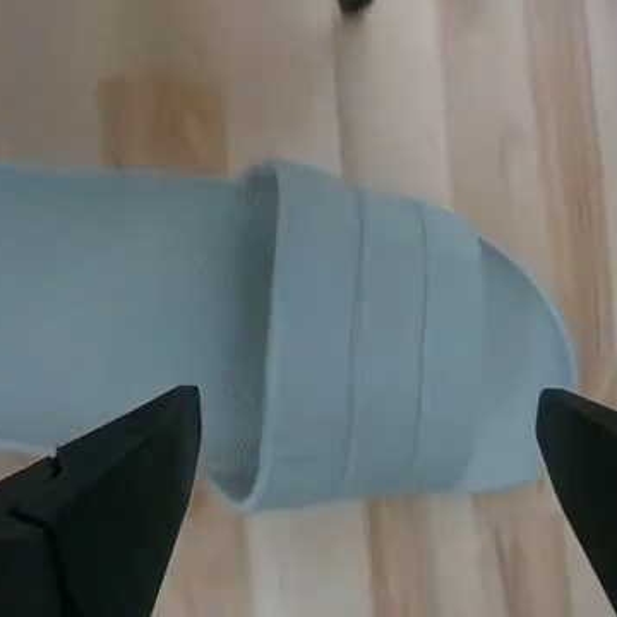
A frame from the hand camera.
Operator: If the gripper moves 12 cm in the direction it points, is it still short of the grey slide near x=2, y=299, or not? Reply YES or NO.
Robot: NO
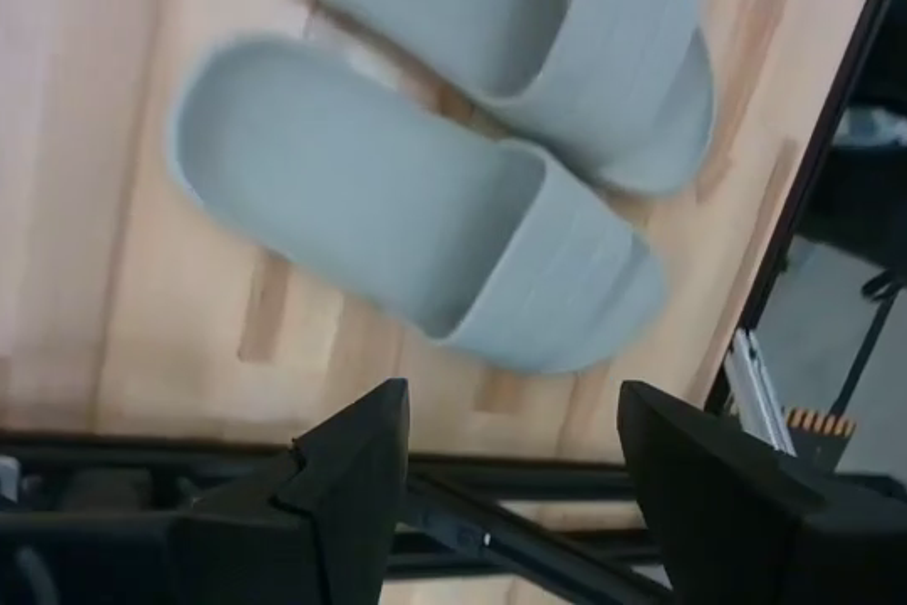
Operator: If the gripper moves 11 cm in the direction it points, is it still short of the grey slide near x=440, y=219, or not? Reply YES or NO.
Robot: YES
